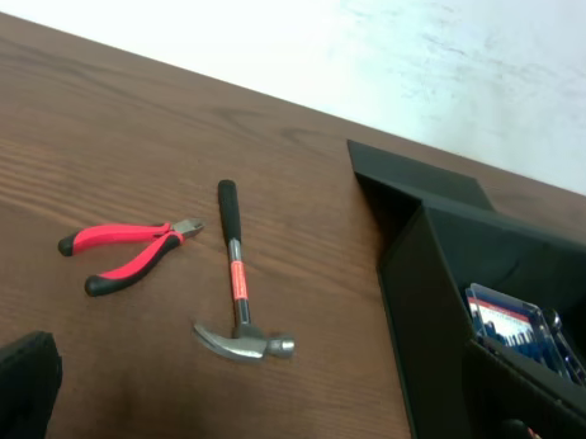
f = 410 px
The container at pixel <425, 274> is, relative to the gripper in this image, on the right.
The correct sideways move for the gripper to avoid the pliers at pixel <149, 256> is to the right.
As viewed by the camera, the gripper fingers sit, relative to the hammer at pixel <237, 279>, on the right.
